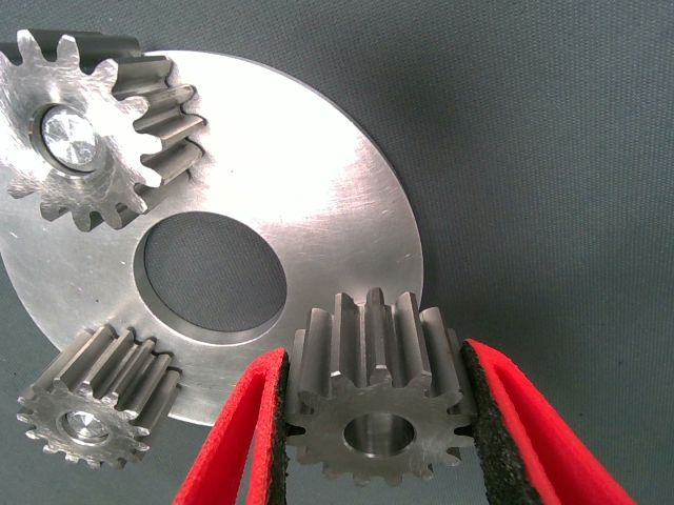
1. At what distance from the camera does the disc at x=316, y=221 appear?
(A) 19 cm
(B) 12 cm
B
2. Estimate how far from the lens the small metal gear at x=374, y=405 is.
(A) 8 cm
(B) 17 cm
A
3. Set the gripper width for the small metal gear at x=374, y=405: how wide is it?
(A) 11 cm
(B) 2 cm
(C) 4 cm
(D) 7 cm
C
